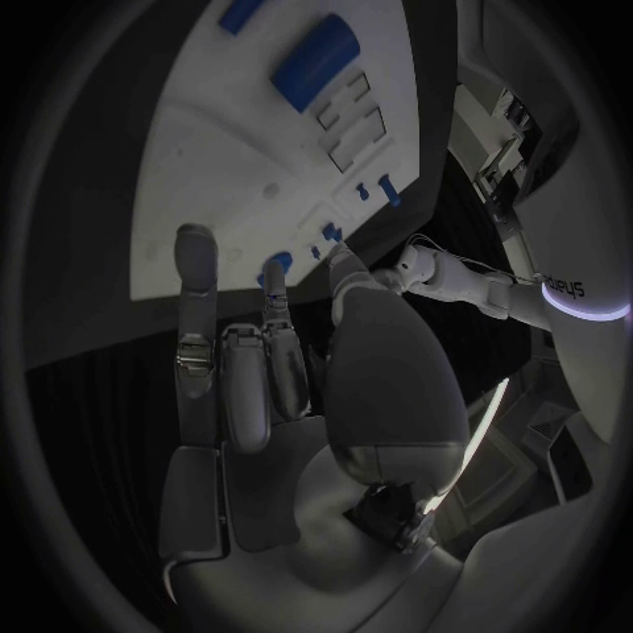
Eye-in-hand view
**Question:** depth check: the spot at (303, 218) beyond the spot at (169, 247)?
**Answer:** yep

**Question:** Guess how far the spot at (222, 294) is from the lens. Roughly is fine.
**Answer:** 0.31 m

**Question:** Q: distance between the spot at (169, 247) and the spot at (303, 218)? Roughly is fine.
**Answer:** 0.19 m

**Question:** So how far away from us is the spot at (354, 226) in this picture? Roughly is fine.
**Answer:** 0.35 m

